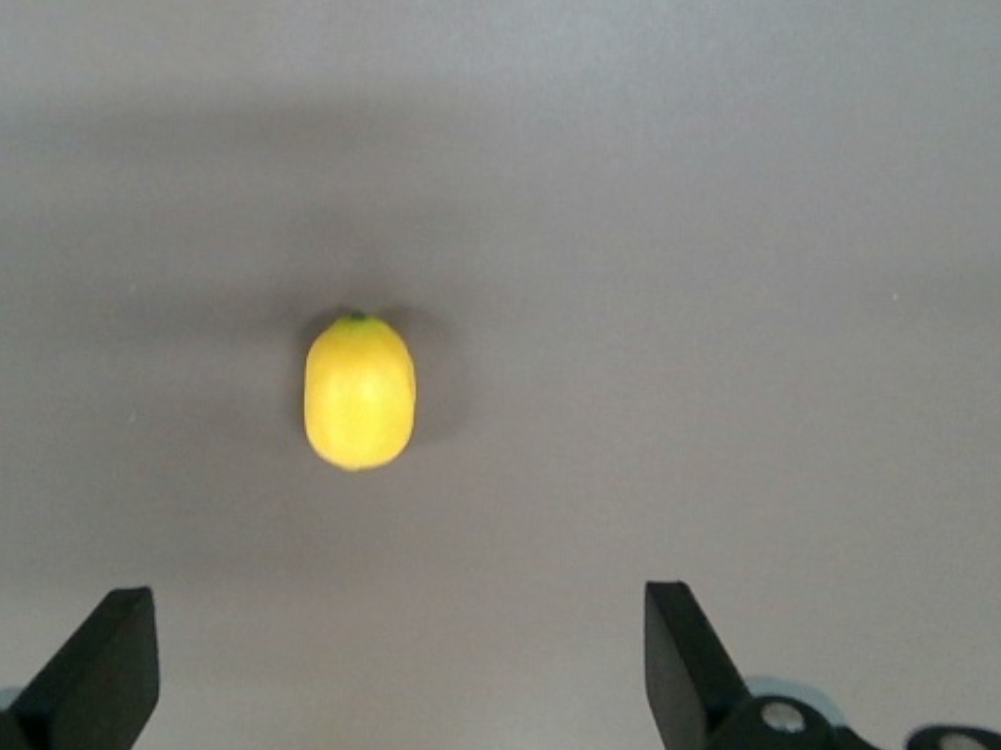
Query: Estimate how far from the lens the lemon is. (Unit: inches)
Result: 16.9 inches from the camera.
Query: need width of the lemon
(Unit: inches)
Result: 2.4 inches, roughly.
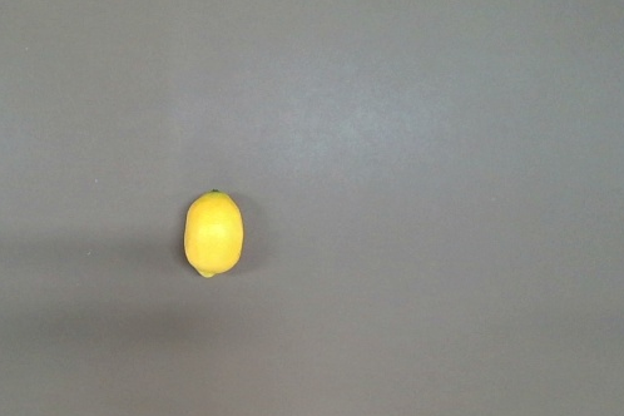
Query: Estimate how far from the lens the yellow lemon is. (Unit: inches)
Result: 19.0 inches from the camera.
Query: need width of the yellow lemon
(Unit: inches)
Result: 2.4 inches, roughly.
